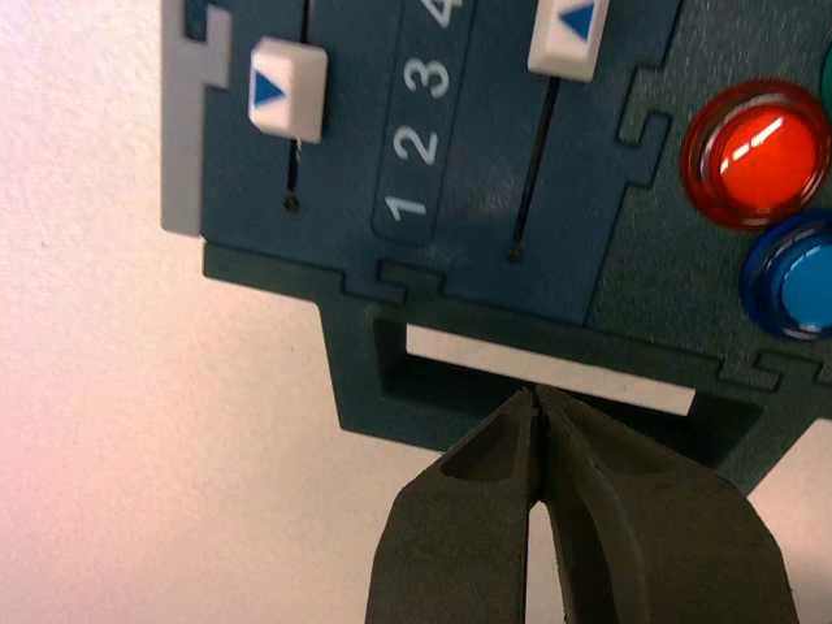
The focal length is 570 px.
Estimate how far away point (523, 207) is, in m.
0.14
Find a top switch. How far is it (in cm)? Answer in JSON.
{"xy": [558, 57], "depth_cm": 11.0}
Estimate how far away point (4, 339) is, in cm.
25.3
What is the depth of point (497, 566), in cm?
6.9
